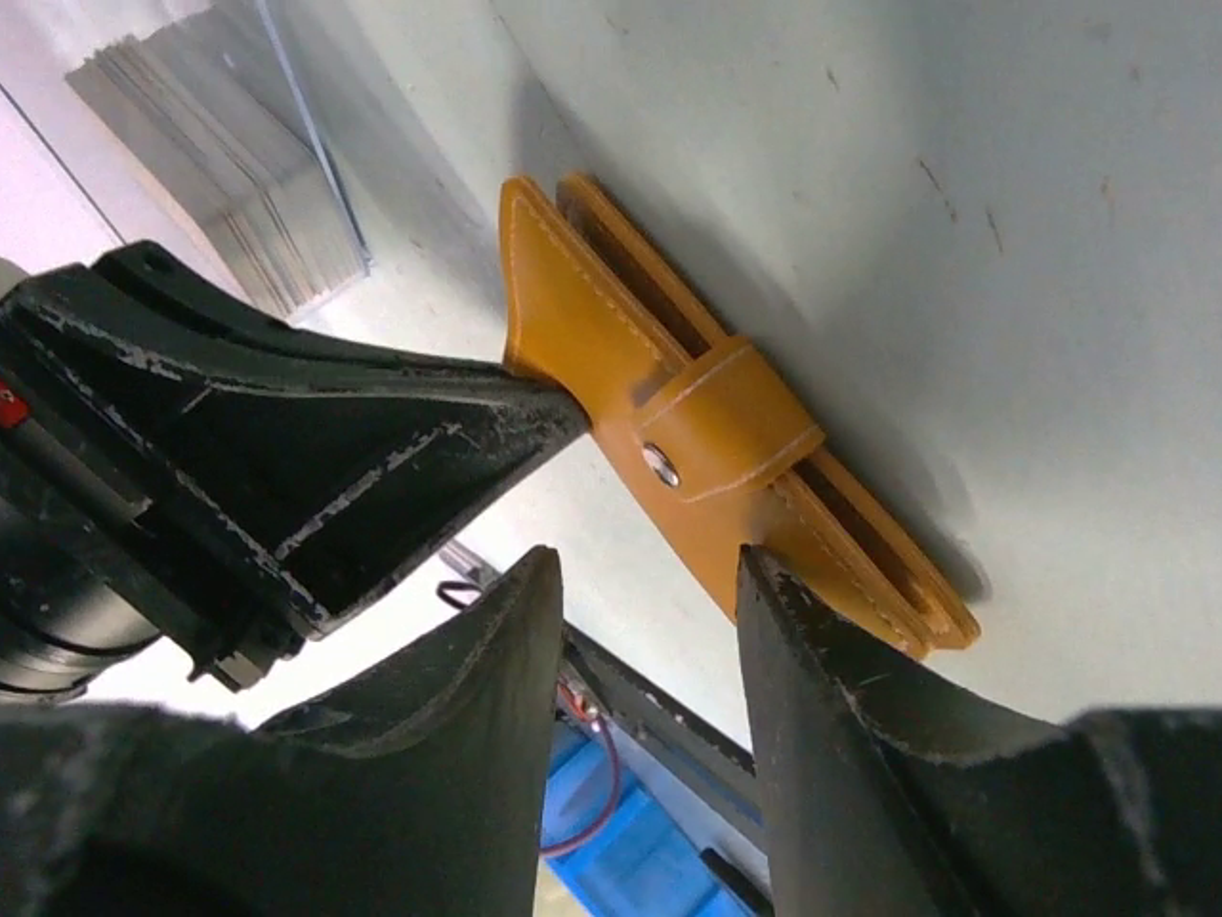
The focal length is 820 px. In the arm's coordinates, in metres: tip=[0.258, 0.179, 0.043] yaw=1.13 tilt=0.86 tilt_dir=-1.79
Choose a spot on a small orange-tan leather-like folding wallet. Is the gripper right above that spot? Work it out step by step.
Small orange-tan leather-like folding wallet: at (709, 438)
Going straight down, the gripper lands at: (714, 503)
Error right in the image ~ -0.002 m
Error up in the image ~ 0.022 m
Image right, in the arm's axes = (cos(yaw), sin(yaw)) = (cos(1.13), sin(1.13)) = (0.427, 0.904)
Image up, in the arm's axes = (-sin(yaw), cos(yaw)) = (-0.904, 0.427)
Move = error right * image right + error up * image up = -0.002 * (0.427, 0.904) + 0.022 * (-0.904, 0.427) = (-0.021, 0.008) m
Goal = tip + move = (0.258, 0.179) + (-0.021, 0.008) = (0.237, 0.187) m
Distance to move = sqrt((-0.021)**2 + 0.008**2) = 0.022 m
Lined up (within 0.02 m)? 0.022 >= 0.02, so no
